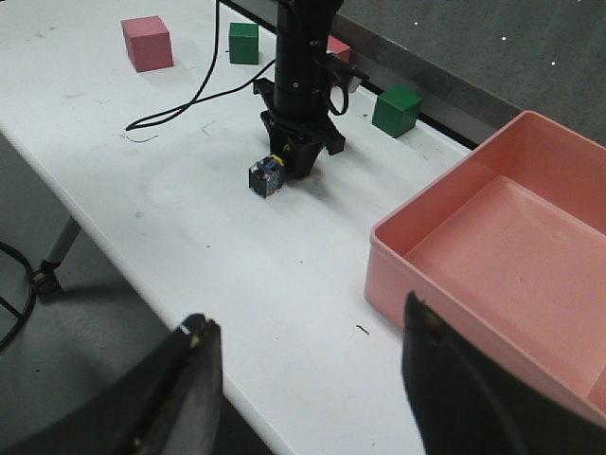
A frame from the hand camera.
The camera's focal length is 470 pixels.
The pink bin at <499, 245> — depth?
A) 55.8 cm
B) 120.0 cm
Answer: A
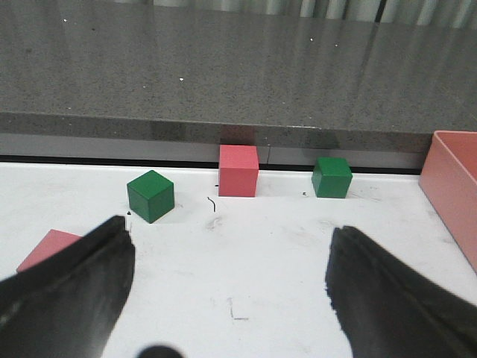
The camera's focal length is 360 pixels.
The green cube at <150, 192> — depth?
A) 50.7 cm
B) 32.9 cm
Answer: A
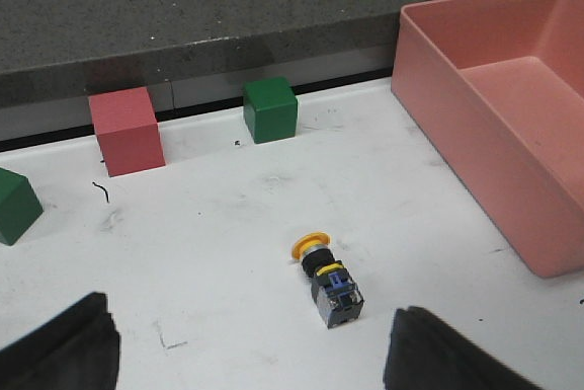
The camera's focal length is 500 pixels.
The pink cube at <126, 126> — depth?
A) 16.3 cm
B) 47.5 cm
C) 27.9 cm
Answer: B
